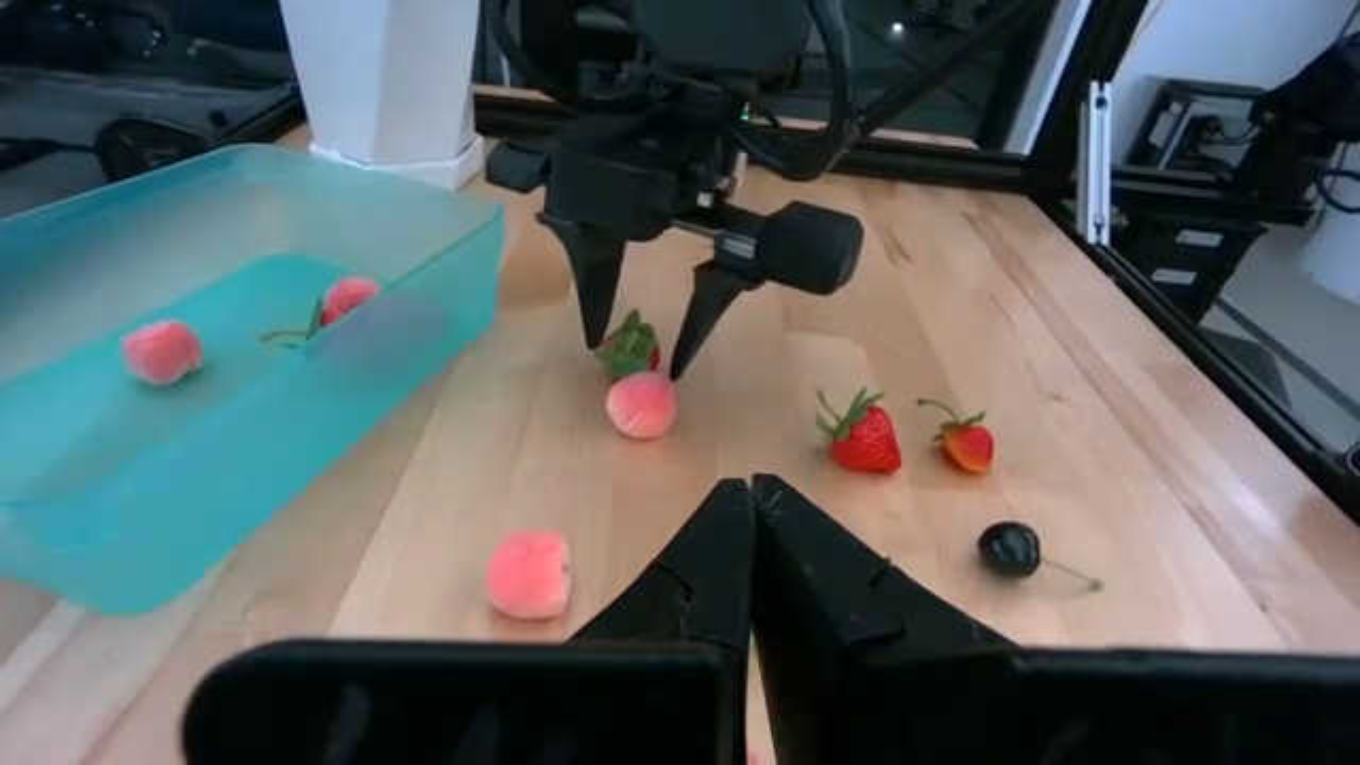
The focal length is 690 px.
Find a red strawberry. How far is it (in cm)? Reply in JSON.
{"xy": [865, 453], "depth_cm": 32.8}
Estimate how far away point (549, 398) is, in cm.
36.3
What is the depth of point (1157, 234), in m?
0.714
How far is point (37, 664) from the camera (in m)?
0.224
